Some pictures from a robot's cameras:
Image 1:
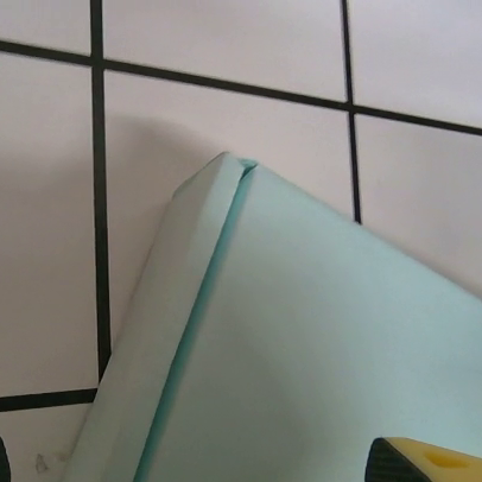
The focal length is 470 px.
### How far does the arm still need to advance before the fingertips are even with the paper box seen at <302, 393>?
2.3 cm.

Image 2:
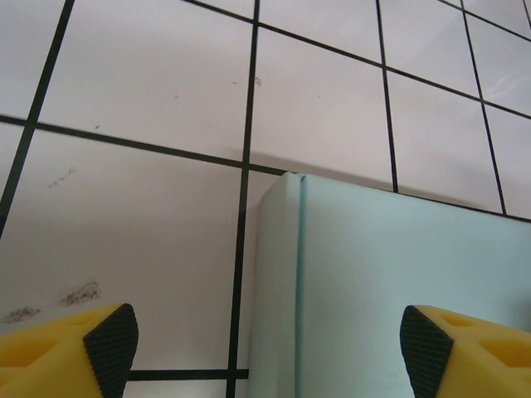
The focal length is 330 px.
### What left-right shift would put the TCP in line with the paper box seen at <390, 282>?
5.2 cm right.

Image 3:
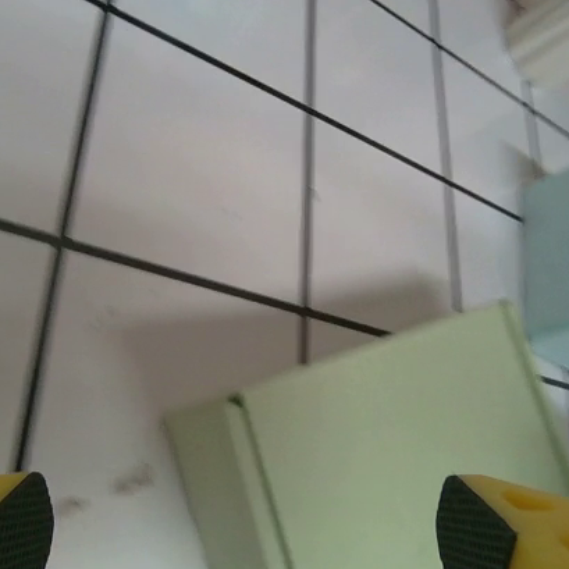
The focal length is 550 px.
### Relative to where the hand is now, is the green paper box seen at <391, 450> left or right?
Right.

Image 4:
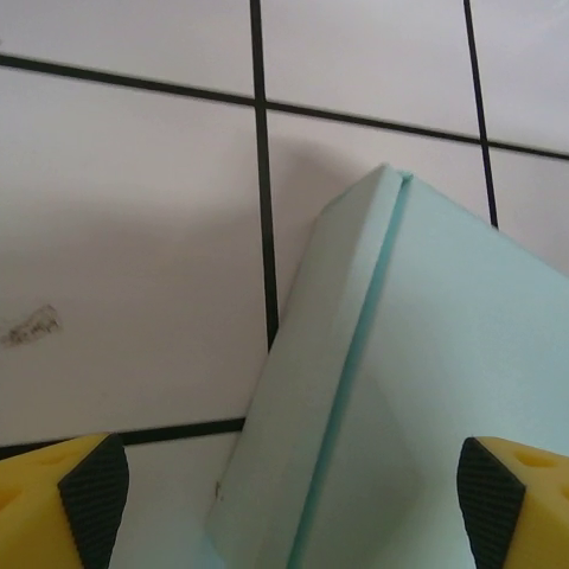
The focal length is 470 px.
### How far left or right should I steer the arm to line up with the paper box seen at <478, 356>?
4.8 cm right.

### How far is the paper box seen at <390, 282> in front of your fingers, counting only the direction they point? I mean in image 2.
4.0 cm.

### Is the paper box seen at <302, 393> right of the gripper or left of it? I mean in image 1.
Right.

